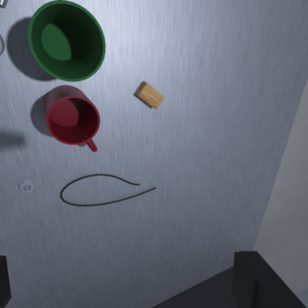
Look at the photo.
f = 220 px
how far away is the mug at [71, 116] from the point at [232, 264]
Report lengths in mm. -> 860 mm
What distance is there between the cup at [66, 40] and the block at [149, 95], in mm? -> 155 mm
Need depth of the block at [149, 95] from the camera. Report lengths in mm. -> 406 mm
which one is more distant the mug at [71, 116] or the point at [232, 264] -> the point at [232, 264]
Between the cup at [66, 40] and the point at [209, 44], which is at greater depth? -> the point at [209, 44]
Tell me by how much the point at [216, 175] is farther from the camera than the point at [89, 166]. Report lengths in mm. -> 180 mm
